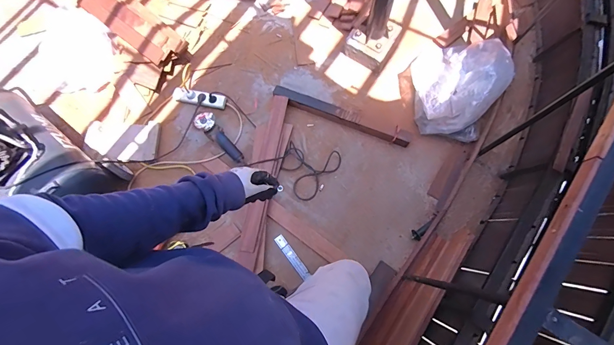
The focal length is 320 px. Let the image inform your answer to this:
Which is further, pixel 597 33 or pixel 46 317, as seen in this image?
pixel 597 33

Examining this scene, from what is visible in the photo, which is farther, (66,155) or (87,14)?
(87,14)

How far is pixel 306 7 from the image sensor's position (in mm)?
1607

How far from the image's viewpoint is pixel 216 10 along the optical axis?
159.4cm

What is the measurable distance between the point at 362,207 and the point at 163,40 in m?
1.115

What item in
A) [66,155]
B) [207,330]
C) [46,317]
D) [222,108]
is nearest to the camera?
[46,317]

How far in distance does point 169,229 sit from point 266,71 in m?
1.168

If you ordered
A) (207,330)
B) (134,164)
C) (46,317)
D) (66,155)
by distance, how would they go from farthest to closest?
(134,164) → (66,155) → (207,330) → (46,317)

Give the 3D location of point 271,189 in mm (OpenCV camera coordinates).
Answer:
(-68, 33, 613)

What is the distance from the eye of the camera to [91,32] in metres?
1.552

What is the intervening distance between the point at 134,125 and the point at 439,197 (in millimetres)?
1360

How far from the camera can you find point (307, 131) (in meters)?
1.412

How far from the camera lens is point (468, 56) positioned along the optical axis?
1.360 meters

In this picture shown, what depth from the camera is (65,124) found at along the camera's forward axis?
149.1 cm

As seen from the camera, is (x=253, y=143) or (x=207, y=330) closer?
(x=207, y=330)

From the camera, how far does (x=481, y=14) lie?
5.046 feet

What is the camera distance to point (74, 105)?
1501 mm

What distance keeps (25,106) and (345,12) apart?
1412 mm

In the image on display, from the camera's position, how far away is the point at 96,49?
1.530 m

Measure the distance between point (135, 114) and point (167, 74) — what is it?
237mm

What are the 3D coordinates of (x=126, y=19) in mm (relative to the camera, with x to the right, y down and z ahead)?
(-835, -708, 1481)

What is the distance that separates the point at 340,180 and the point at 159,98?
3.047 feet

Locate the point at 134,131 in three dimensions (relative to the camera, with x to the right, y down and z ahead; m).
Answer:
(-0.766, -0.180, 1.419)
